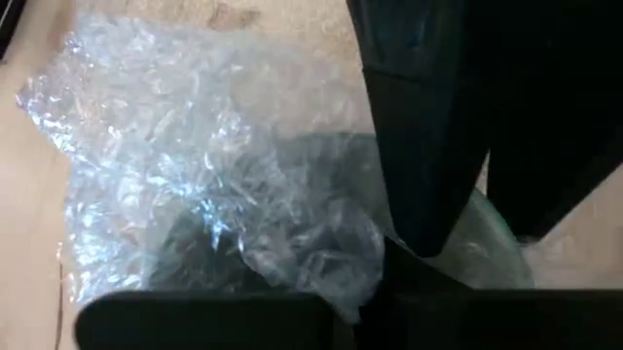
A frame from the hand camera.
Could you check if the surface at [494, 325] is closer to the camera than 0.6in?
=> No.
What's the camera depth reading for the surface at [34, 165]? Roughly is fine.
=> Approx. 6in.
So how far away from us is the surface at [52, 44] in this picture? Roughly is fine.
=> Approx. 7in.
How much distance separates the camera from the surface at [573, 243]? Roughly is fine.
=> Approx. 6in.
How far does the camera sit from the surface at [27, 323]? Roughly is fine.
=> Approx. 6in.
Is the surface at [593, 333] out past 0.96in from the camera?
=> Yes.
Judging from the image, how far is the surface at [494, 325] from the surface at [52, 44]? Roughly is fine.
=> Approx. 9in.
